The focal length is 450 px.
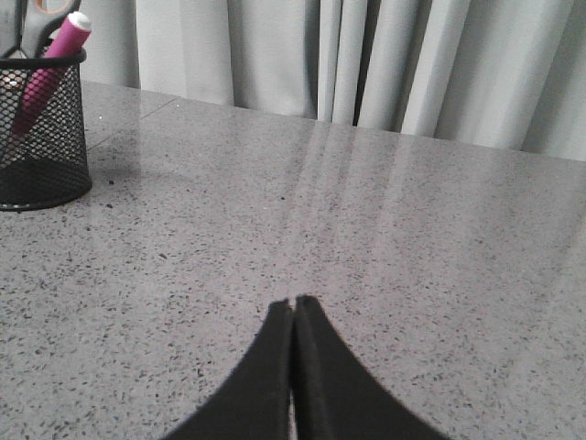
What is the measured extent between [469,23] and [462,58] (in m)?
0.041

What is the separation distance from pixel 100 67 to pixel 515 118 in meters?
0.550

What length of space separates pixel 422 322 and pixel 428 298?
24 millimetres

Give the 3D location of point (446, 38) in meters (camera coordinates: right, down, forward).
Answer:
(0.182, -0.209, 0.548)

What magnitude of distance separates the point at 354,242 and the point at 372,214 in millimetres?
53

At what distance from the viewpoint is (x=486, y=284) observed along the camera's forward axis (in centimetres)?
29.1

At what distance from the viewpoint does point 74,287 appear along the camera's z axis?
23.6 cm

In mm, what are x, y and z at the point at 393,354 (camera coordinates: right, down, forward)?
(48, 72, 224)

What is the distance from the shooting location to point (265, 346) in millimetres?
87

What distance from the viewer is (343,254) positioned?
302mm

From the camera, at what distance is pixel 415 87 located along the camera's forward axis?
1.915 ft

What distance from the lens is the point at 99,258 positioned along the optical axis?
0.262 meters

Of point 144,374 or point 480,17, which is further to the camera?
point 480,17

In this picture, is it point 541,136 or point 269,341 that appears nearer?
point 269,341

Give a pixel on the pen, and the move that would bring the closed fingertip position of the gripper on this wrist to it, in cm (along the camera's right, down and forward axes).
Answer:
(54, 52), offset (-15.8, -13.4, 17.7)

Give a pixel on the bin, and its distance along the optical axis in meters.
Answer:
[41,133], 0.287 meters

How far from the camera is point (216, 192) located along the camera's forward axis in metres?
0.362

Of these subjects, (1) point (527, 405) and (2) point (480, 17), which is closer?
(1) point (527, 405)

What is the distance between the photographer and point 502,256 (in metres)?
0.328
